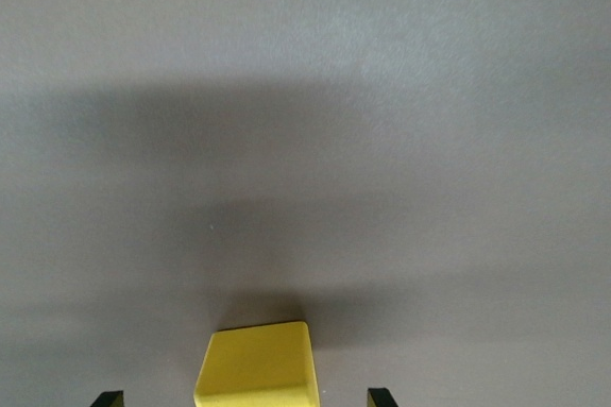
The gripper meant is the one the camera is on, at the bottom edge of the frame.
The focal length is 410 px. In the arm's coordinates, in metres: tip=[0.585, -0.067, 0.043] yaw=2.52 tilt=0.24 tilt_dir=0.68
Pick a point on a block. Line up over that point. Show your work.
Block: at (259, 400)
Spot straight below the gripper: (247, 388)
Gap right in the image ≈ 0.005 m
Gap up in the image ≈ -0.004 m
Image right, in the arm's axes = (cos(yaw), sin(yaw)) = (cos(2.52), sin(2.52)) = (-0.813, 0.582)
Image up, in the arm's axes = (-sin(yaw), cos(yaw)) = (-0.582, -0.813)
Move = gap right × image right + gap up × image up = 0.005 × (-0.813, 0.582) + (-0.004) × (-0.582, -0.813) = (-0.002, 0.006) m
New position = tip + move = (0.585, -0.067) + (-0.002, 0.006) = (0.583, -0.061) m
Distance to move = √((-0.002)² + 0.006²) = 0.006 m
Already lined up (within 0.02 m)? 0.006 < 0.02, so yes
